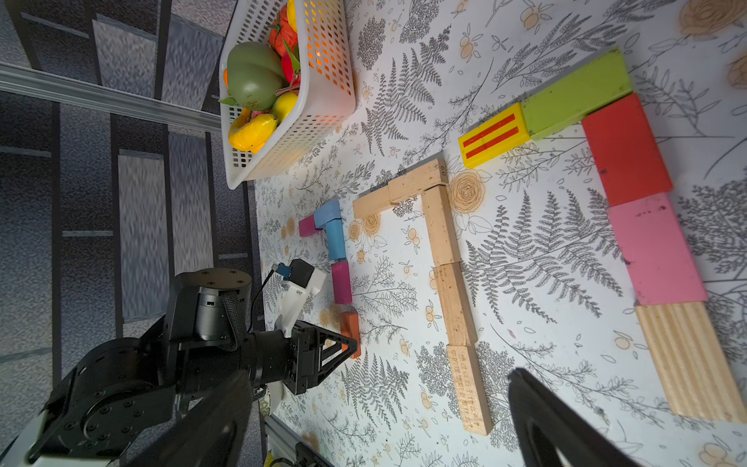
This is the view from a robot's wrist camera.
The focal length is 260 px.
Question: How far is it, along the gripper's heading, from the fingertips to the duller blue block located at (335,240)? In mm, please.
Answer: 307mm

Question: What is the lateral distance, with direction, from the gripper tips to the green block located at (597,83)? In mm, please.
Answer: Right: 148mm

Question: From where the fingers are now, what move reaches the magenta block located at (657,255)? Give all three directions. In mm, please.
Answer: Right: 169mm, up: 7mm, forward: 76mm

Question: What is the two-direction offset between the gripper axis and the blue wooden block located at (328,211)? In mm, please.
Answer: Left: 83mm, down: 71mm

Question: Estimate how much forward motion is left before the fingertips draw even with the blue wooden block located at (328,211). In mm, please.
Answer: 336mm

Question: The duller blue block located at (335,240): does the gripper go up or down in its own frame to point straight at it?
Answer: Down

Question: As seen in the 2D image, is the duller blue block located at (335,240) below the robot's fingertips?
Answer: No

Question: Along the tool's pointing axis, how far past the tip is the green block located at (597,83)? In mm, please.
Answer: 140mm

